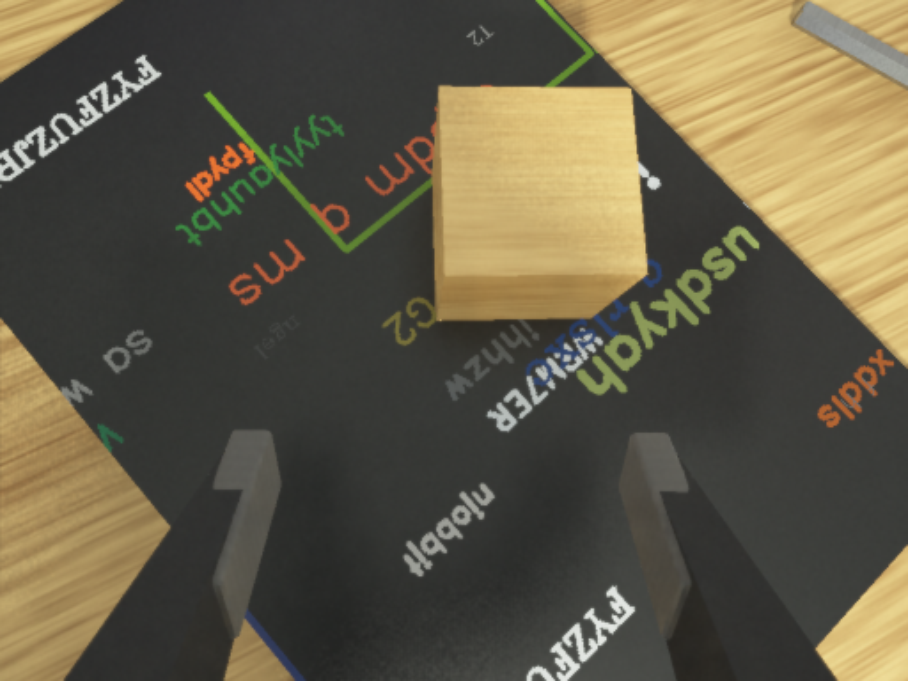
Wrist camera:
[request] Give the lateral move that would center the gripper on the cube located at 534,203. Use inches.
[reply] 0.7 inches to the right
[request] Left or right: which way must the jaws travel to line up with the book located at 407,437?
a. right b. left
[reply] b
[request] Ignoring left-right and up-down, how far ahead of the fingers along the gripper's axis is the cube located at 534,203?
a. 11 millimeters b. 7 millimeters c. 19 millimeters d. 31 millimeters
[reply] d
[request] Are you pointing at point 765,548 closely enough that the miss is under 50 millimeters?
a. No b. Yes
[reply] a
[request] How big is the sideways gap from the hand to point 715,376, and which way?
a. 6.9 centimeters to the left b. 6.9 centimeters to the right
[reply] b
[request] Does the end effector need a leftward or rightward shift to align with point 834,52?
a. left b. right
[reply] b
